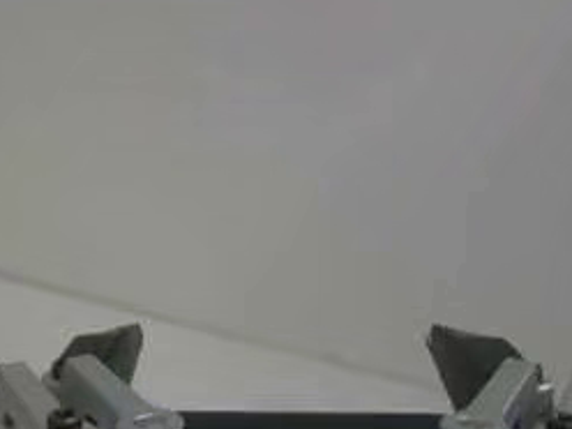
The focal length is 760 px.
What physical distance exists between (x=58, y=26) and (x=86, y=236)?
16.7 cm

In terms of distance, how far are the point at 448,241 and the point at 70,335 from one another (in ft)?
0.94

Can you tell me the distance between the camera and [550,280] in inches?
21.86

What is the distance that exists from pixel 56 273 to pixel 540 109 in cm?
39.4

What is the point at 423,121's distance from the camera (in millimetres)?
535

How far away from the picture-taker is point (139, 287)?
607 millimetres

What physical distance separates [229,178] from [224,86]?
7.0 centimetres

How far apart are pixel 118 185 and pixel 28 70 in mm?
115

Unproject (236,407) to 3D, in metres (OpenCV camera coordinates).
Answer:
(-0.034, 0.127, 0.512)

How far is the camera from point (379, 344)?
23.16 inches

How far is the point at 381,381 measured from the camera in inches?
23.18

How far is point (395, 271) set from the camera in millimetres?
570

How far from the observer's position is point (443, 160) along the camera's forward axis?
1.775 feet

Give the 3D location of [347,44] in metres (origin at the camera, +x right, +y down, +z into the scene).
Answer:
(0.043, -0.120, 0.529)

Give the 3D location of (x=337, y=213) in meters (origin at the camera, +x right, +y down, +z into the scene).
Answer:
(0.038, -0.002, 0.564)

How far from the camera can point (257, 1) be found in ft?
1.75

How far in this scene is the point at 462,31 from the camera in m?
0.51

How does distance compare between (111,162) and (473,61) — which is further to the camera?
(111,162)

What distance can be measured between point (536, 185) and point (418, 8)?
0.15 metres

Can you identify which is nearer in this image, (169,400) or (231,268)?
(169,400)
